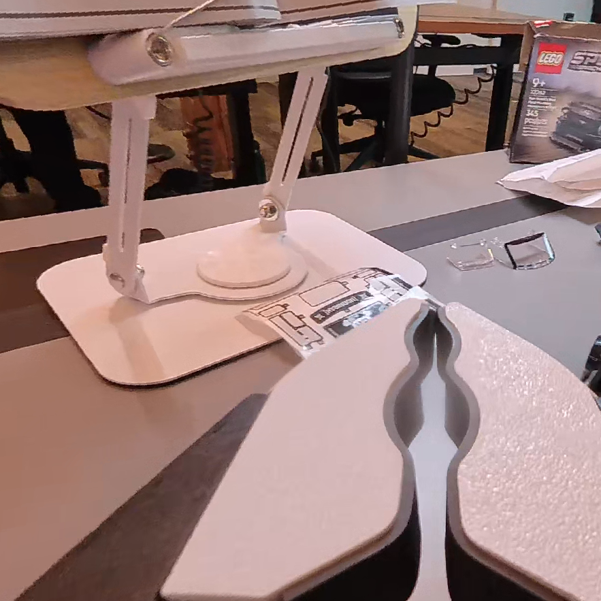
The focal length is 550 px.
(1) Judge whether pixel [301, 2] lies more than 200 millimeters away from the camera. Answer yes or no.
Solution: yes
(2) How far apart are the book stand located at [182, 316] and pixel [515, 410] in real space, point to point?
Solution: roughly 302 millimeters
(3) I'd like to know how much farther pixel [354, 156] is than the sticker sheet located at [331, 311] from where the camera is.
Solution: roughly 2504 millimeters
